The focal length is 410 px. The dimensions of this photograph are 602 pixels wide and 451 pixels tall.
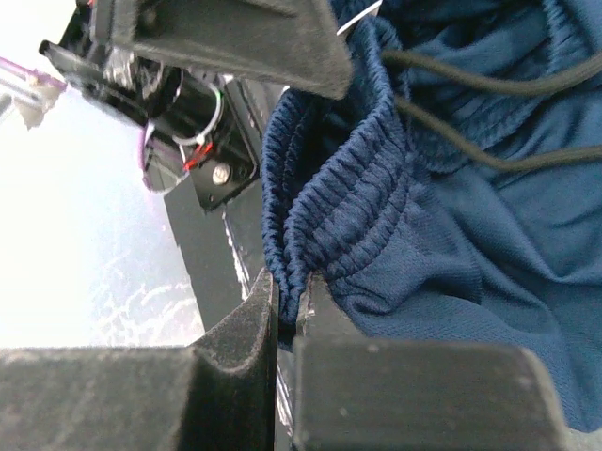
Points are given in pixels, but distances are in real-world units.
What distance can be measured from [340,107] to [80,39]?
23.5 centimetres

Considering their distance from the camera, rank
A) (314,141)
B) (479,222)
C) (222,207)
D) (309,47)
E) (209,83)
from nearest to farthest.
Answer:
(309,47)
(314,141)
(479,222)
(222,207)
(209,83)

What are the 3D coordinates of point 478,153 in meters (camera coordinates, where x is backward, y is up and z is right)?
(-0.196, 0.035, 0.087)

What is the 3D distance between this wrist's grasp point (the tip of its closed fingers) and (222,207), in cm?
24.2

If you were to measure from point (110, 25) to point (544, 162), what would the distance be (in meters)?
0.183

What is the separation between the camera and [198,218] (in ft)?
1.285

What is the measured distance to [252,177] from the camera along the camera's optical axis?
0.367 meters

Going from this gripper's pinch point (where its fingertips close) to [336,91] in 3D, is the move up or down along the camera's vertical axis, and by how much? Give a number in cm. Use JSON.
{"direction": "up", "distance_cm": 6.6}

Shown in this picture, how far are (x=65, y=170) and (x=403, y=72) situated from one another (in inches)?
19.79

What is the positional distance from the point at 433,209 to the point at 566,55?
0.332ft

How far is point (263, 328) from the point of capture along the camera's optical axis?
87 mm

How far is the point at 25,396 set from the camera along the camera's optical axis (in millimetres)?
32

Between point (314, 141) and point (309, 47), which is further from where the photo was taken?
point (314, 141)

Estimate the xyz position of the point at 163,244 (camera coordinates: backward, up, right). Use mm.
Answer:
(-409, -19, -136)

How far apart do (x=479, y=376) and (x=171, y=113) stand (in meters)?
0.374

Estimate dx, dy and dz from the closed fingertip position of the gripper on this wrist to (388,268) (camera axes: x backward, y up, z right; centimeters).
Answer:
(-0.3, 0.3, 3.6)

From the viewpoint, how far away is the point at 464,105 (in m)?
0.208

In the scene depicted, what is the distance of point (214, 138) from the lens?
15.67 inches

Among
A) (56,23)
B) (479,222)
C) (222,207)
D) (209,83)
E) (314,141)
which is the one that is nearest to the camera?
(314,141)

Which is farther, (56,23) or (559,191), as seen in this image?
(56,23)

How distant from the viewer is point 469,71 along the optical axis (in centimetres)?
20.0

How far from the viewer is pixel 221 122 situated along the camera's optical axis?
39.8 cm

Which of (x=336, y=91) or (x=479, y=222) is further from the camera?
(x=479, y=222)

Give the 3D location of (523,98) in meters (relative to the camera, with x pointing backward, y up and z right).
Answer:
(-0.191, 0.061, 0.107)

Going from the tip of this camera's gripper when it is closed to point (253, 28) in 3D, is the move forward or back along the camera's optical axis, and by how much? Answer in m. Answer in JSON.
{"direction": "back", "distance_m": 0.020}

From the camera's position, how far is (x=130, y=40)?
0.370 feet

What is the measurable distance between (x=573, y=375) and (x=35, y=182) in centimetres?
65.6
